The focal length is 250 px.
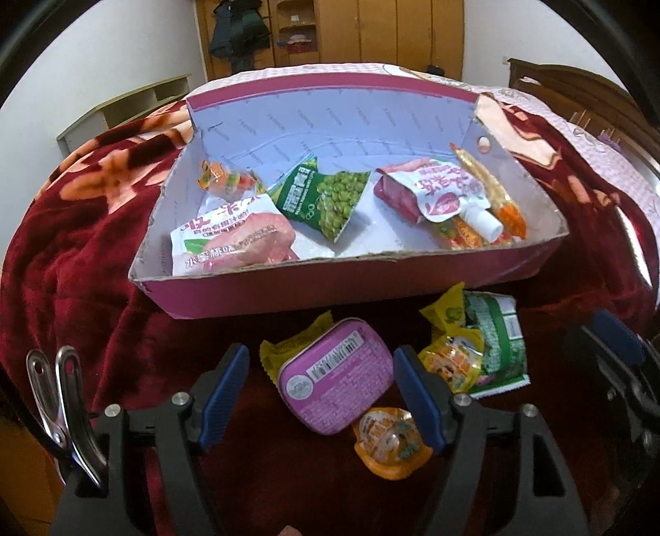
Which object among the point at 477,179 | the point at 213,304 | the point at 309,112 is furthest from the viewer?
the point at 309,112

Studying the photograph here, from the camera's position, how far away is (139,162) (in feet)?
0.881

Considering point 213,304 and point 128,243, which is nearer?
point 213,304

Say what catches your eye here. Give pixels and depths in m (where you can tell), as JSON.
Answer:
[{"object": "green pea packet", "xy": [330, 198], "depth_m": 0.159}, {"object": "orange jelly cup", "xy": [390, 441], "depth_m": 0.103}, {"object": "pink-and-white pouch", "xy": [235, 239], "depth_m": 0.133}, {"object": "spouted drink pouch", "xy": [446, 196], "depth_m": 0.144}, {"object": "pink cardboard box", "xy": [371, 280], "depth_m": 0.118}, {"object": "red floral blanket", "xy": [74, 256]}]

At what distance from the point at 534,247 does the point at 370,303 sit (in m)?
0.112

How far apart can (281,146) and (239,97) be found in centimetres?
6.7

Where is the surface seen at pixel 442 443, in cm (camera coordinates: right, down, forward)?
(3.6, 4.7, 5.6)

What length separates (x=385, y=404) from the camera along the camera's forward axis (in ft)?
0.409

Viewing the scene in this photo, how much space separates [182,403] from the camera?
6.8cm

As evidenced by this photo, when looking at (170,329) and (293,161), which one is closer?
(170,329)

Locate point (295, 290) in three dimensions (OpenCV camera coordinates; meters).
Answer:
(-0.011, 0.004, 0.121)

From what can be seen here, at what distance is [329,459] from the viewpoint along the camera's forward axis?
0.108 m

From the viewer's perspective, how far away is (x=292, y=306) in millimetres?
136

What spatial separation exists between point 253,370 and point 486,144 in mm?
281

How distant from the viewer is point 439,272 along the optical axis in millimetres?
118

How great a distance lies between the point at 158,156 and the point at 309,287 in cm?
35.8

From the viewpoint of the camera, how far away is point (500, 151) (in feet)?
0.551

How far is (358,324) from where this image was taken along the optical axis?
12.4cm
